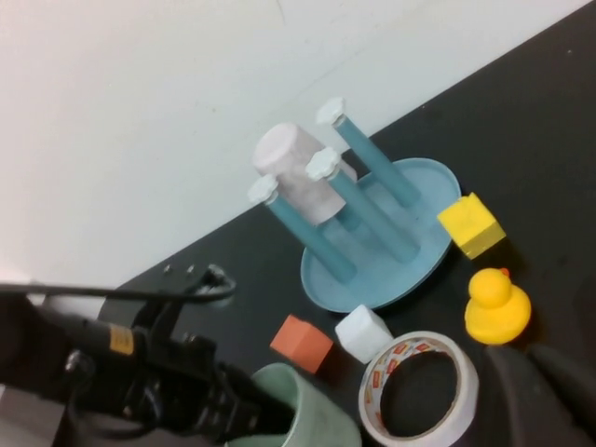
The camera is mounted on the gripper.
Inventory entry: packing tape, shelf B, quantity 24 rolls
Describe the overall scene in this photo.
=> A dark tabletop against a pale wall holds a light blue round stand with upright posts, several small colored blocks, a yellow toy duck and a roll of tape. A white cylindrical object stands behind the posts, and a pale green cup-like object is near the bottom edge. Dark, blurry gripper parts reach in from the lower left and lower right.
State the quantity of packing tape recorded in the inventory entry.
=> The recorded quantity is 24 rolls.
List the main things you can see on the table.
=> There is a blue stand with posts, a white cylindrical object, a yellow rubber duck, a roll of tape, a pale green cup-like object, and yellow, white and orange-red blocks.
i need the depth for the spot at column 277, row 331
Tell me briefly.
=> The spot at column 277, row 331 appears at a camera distance of 48.0 cm.
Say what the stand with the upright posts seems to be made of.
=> It seems to be made of light blue plastic.
